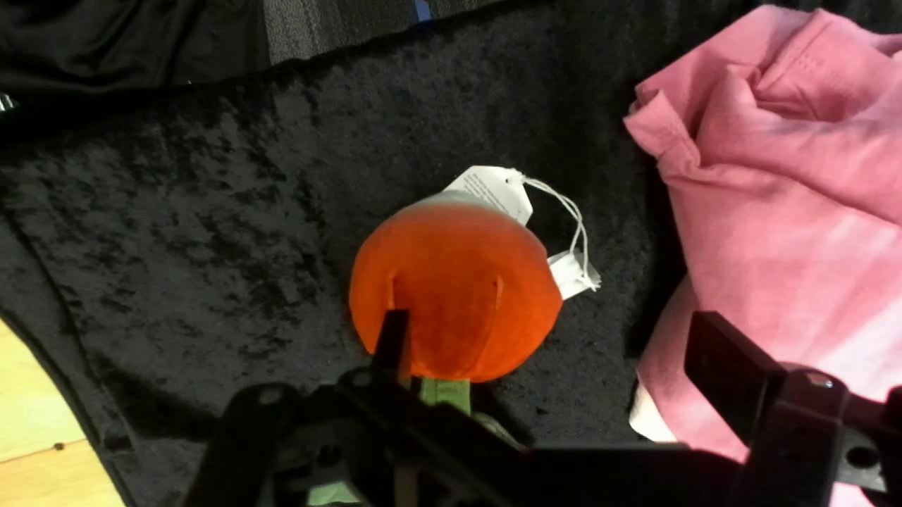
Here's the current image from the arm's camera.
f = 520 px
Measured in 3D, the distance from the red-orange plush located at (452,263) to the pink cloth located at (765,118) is 4.8 inches.
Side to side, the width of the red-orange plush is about 3.2 inches.
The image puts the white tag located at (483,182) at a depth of 9.1 inches.
